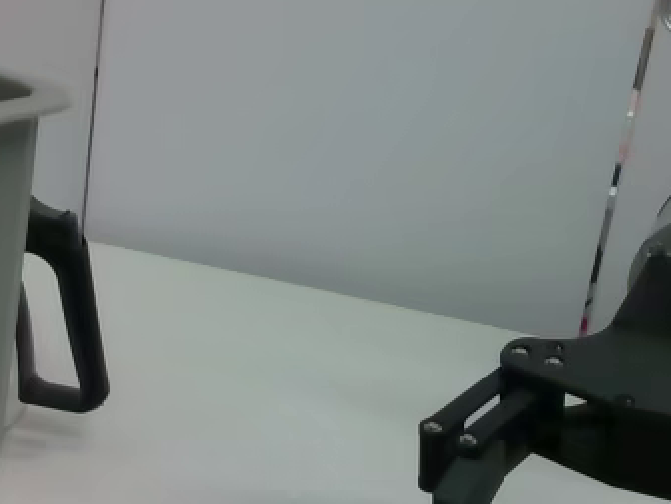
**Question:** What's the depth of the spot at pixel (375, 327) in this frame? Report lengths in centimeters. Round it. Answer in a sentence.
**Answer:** The z-distance from the camera to the spot at pixel (375, 327) is 80 centimetres.

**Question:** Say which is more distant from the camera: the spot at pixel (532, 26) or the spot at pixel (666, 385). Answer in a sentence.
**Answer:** Of the spot at pixel (532, 26) and the spot at pixel (666, 385), the one sitting further away is the spot at pixel (532, 26).

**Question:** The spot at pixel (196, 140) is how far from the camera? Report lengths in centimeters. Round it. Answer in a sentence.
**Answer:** The camera is separated from the spot at pixel (196, 140) by 90 centimetres.

